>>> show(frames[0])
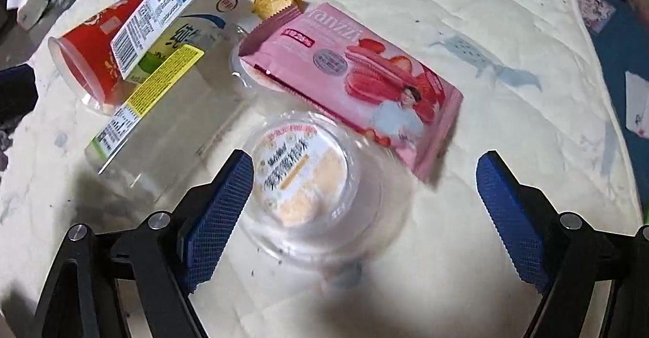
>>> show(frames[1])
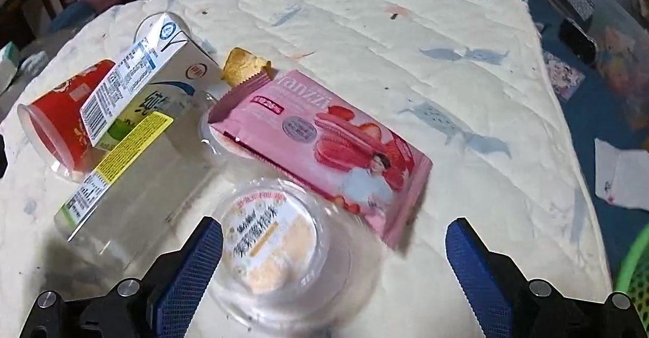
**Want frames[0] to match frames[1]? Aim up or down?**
up

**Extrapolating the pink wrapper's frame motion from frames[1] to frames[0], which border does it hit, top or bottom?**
top

